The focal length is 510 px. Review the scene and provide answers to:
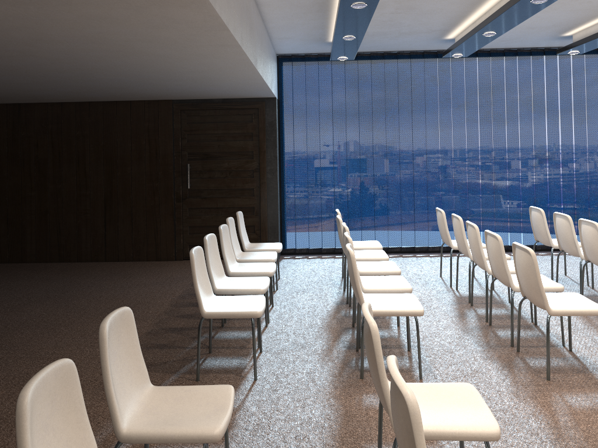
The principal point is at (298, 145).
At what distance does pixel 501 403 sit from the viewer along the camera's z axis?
10.6 feet

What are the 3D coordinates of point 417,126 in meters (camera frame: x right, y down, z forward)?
(1.84, -0.29, 7.93)

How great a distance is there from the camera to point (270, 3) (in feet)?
17.3

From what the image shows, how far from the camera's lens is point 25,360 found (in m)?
4.07

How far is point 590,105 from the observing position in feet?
25.8

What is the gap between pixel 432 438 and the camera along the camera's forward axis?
208cm

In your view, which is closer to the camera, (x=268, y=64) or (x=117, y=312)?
(x=117, y=312)

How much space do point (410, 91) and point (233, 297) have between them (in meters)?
4.95

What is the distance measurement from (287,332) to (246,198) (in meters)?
3.38

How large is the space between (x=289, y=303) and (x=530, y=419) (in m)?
2.84

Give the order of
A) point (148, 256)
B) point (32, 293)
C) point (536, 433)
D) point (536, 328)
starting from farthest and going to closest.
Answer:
point (148, 256), point (32, 293), point (536, 328), point (536, 433)

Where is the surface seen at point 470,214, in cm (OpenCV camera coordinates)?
(265, 107, 787)

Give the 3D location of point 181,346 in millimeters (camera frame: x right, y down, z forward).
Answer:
(-986, 1695, 4309)

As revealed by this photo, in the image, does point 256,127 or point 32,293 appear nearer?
point 32,293

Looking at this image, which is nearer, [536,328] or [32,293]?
[536,328]

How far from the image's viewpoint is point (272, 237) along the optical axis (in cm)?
776

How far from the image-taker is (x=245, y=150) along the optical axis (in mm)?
7801

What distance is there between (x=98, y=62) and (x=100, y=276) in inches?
137

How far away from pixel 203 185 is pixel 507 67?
500 cm

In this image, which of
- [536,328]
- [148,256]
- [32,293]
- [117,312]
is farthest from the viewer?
[148,256]

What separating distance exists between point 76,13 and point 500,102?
659cm

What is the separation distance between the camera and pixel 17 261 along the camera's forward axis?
25.7 ft

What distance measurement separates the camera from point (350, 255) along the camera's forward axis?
373 cm
